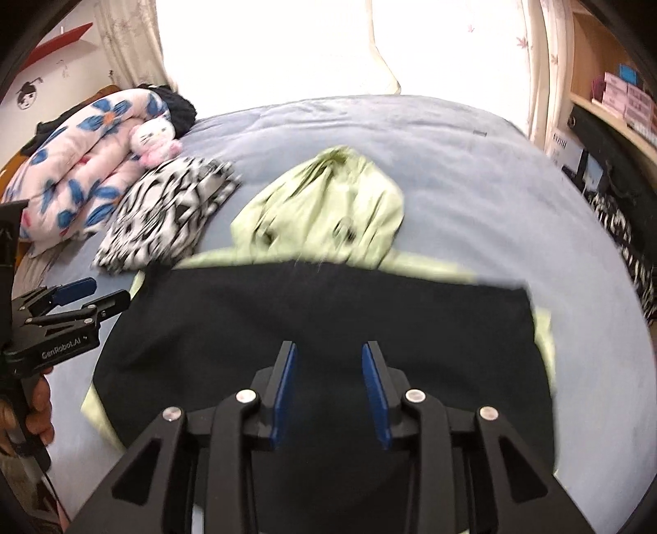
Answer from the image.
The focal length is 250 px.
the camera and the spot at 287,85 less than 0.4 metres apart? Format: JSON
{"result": false}
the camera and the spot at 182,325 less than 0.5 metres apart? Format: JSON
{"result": true}
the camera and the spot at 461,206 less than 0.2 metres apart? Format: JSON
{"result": false}
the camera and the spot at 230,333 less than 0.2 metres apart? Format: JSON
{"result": false}
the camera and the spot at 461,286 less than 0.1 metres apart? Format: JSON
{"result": false}
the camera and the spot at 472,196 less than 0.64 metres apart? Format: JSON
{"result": true}
